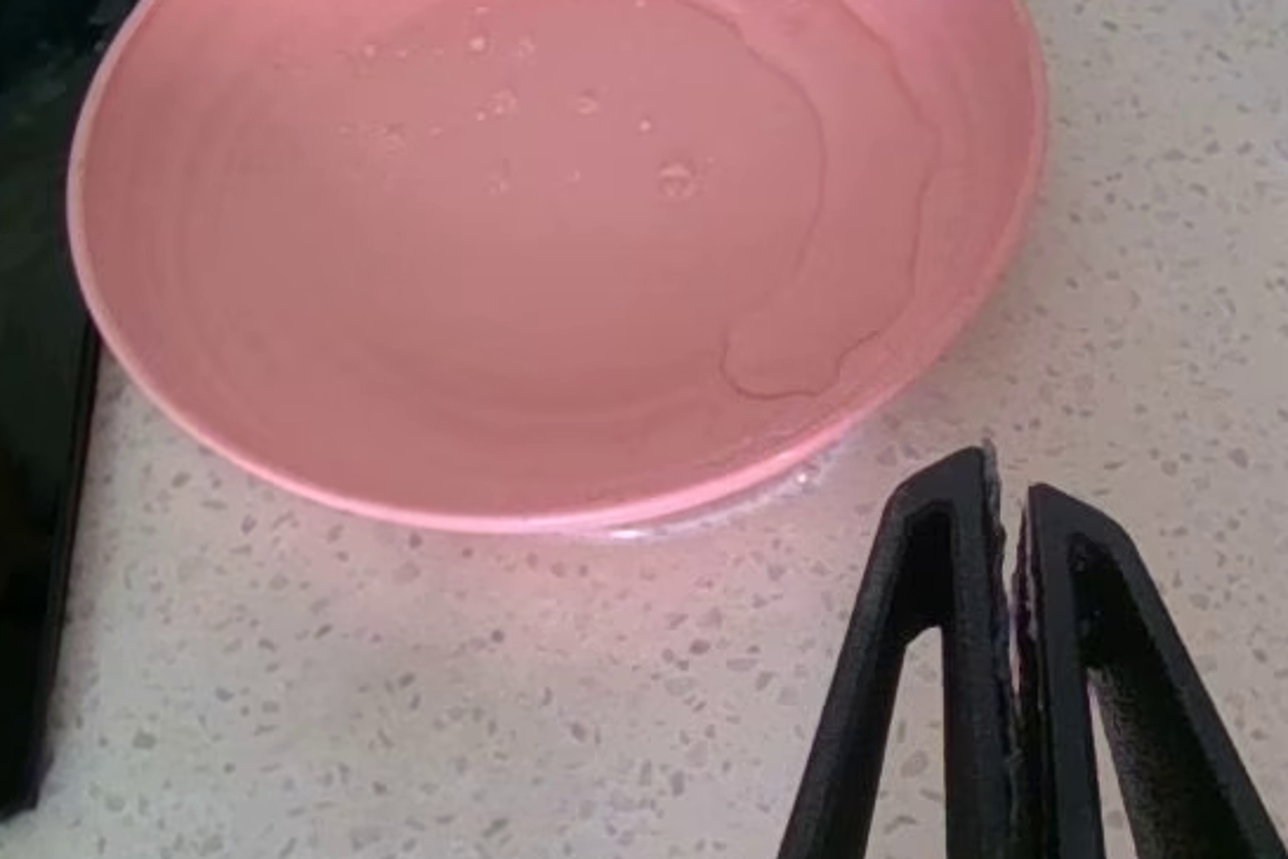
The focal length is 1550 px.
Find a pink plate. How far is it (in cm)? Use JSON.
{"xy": [562, 138], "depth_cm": 35.0}
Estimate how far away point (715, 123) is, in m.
0.350
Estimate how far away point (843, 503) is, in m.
0.315
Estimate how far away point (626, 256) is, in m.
0.336
